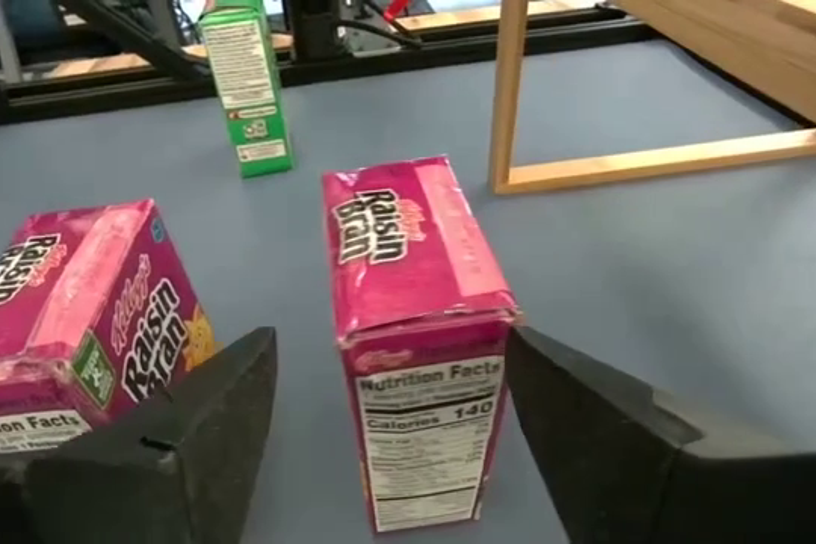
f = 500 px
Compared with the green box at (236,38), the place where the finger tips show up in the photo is lower.
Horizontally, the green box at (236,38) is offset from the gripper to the left.
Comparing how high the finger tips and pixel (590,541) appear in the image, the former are higher.
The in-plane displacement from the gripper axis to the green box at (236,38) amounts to 0.089 meters to the left and 0.088 meters up.
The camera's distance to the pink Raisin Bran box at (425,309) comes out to 0.106 meters.
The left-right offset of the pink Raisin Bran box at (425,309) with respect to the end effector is 0.005 meters to the right.
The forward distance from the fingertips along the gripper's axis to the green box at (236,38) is 0.263 meters.
